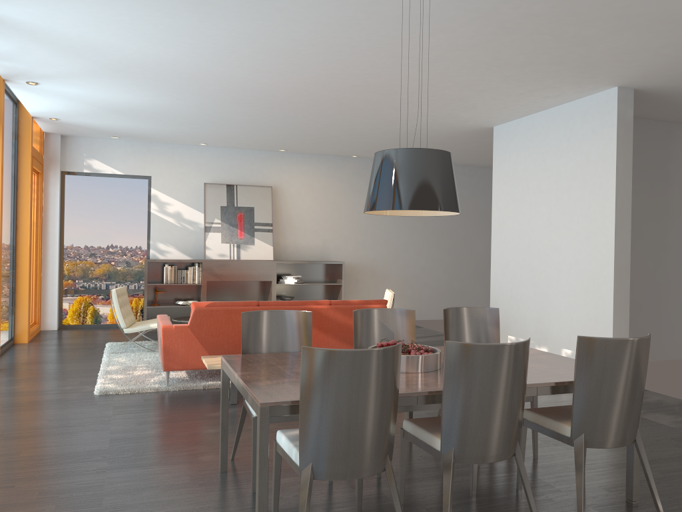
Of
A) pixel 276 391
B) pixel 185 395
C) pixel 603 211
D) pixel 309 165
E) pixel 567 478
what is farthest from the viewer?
pixel 309 165

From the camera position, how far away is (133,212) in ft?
33.0

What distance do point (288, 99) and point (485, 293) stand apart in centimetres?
701

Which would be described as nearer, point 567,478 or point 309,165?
point 567,478

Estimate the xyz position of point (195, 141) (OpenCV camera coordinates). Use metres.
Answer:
(-2.43, -1.83, 9.86)

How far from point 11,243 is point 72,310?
81.7 inches

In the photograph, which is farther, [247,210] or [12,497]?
[247,210]

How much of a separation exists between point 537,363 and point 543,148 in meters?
4.36

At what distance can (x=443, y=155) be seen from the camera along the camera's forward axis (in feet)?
10.8

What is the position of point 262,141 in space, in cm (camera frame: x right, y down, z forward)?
(-130, -181, 980)

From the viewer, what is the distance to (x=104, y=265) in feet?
32.6

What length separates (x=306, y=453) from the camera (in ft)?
8.38

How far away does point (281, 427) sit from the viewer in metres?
4.56

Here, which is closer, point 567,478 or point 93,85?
point 567,478

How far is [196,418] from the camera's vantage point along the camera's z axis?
4764 mm

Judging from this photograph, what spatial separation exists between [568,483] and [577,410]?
0.79 meters

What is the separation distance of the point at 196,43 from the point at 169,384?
319 centimetres

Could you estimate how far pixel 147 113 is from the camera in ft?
25.8

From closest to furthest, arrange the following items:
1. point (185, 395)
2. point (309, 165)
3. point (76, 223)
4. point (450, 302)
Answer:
point (185, 395) < point (76, 223) < point (309, 165) < point (450, 302)

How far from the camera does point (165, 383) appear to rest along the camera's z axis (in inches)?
229

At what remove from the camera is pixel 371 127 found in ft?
27.9

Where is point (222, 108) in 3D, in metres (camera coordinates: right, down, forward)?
(-1.51, -1.81, 7.51)

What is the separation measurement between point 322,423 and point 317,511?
88cm
